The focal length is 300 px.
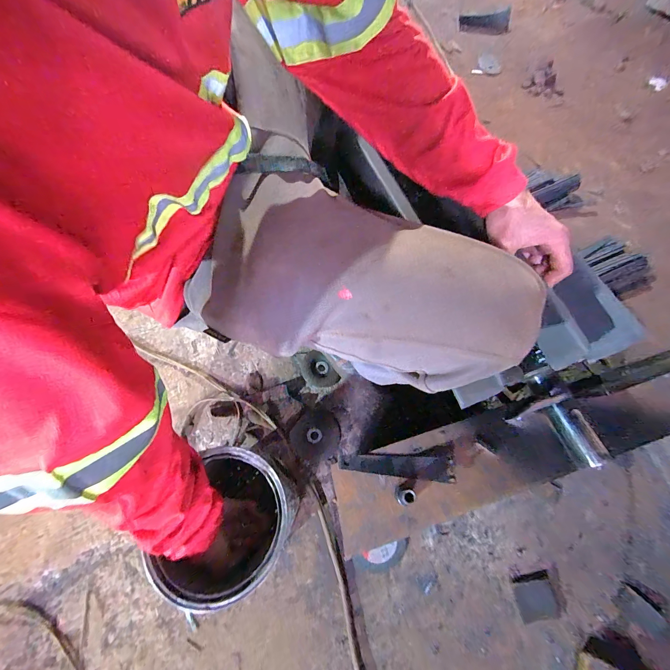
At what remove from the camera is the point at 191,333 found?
68.9 cm

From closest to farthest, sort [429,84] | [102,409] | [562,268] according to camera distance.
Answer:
[102,409], [429,84], [562,268]

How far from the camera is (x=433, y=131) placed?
333 millimetres

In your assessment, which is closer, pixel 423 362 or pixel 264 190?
pixel 423 362

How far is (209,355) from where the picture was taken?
667 millimetres

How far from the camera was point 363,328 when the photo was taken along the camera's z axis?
267 millimetres

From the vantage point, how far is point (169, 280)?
0.332 metres

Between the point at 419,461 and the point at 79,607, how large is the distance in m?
0.598

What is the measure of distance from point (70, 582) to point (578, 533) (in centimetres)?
85.5

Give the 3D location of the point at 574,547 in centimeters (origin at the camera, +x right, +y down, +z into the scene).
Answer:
(40.3, 35.7, 50.6)

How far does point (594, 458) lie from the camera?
0.361 metres

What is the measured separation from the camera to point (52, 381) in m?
0.165

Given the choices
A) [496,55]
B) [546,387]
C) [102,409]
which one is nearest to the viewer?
[102,409]

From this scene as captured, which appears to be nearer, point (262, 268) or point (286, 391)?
point (262, 268)

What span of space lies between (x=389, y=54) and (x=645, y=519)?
2.689 feet

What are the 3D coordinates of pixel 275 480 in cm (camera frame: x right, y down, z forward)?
(-7.5, 18.3, 37.8)

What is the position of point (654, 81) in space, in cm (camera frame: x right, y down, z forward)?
(120.6, -95.5, 113.5)

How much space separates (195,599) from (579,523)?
606mm

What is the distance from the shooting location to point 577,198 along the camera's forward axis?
863mm

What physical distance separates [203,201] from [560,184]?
1092 mm

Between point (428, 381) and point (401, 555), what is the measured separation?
39.9 centimetres

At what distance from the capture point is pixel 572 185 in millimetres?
882
